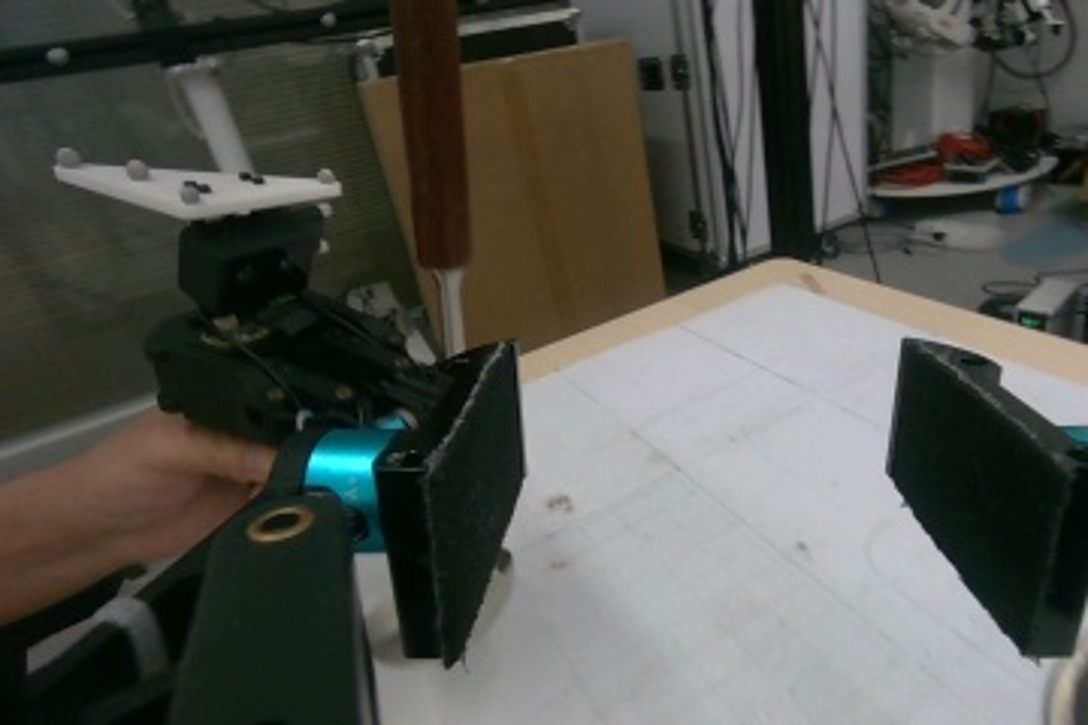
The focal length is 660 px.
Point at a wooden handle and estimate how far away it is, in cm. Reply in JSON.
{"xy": [433, 92], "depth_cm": 12.7}
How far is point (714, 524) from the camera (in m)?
0.386
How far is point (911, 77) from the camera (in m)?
2.886
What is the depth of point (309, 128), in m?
2.096
